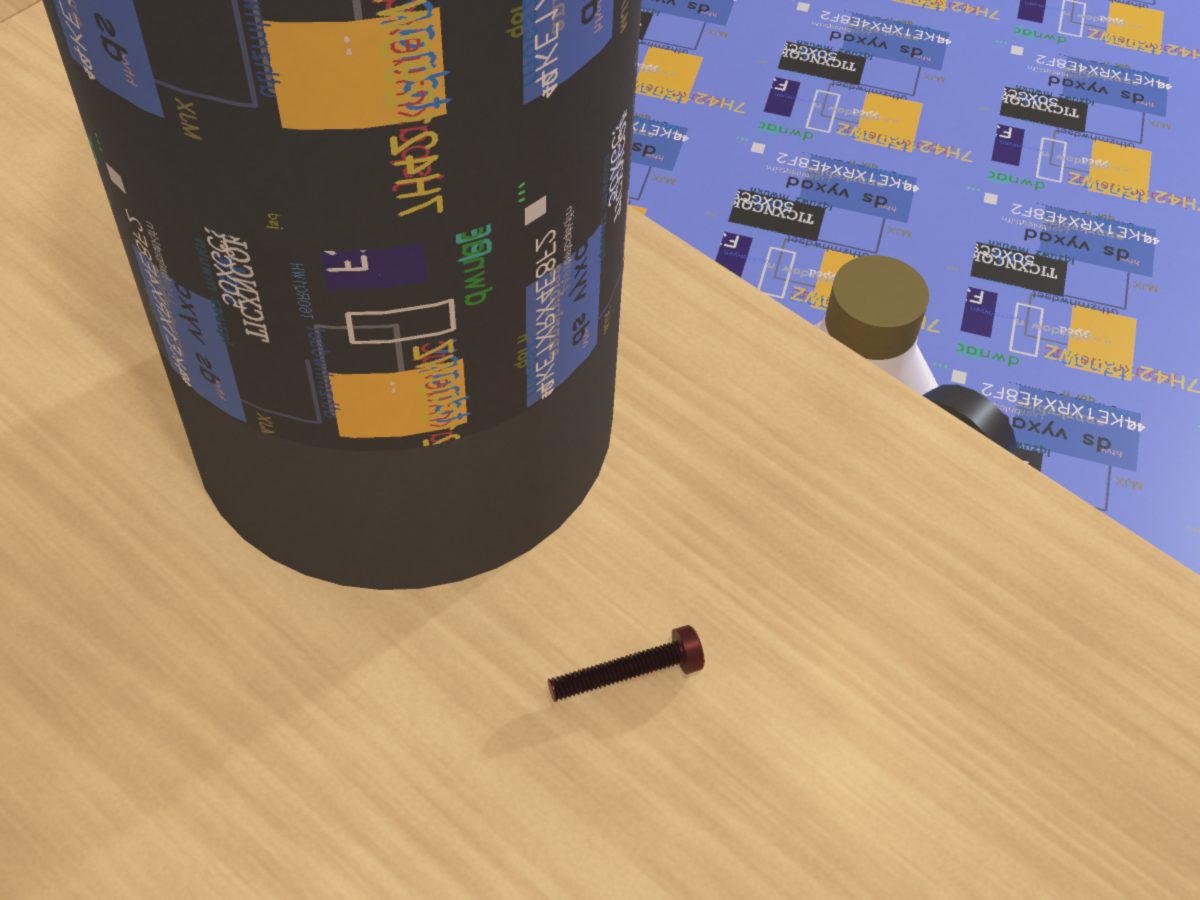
The direct distance between the bolt near (633,665) and the spot at pixel (50,540) works out to 4.0 in.
A straight line from the spot at pixel (372,862) to the spot at pixel (1171,21) would be 39.1 in long.
The camera is separated from the bolt near (633,665) by 9.2 in.
distance from the spot at pixel (529,507) to the spot at pixel (658,318) is roughly 2.3 in
Measured from the camera, the spot at pixel (372,862) is 8.6 in away.
